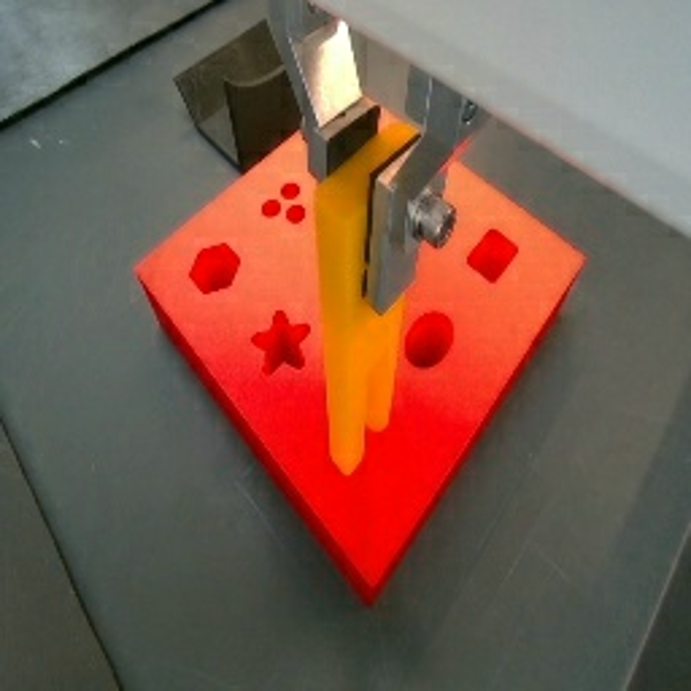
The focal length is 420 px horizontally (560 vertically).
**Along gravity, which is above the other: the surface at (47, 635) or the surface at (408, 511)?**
The surface at (408, 511)

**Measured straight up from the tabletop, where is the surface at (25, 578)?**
24 mm

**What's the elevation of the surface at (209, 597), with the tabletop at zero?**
0 mm

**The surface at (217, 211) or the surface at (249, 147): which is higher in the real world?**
The surface at (217, 211)

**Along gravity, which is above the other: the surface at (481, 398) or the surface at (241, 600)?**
The surface at (481, 398)

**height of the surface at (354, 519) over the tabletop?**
48 mm

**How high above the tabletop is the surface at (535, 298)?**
48 mm

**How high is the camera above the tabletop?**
273 mm

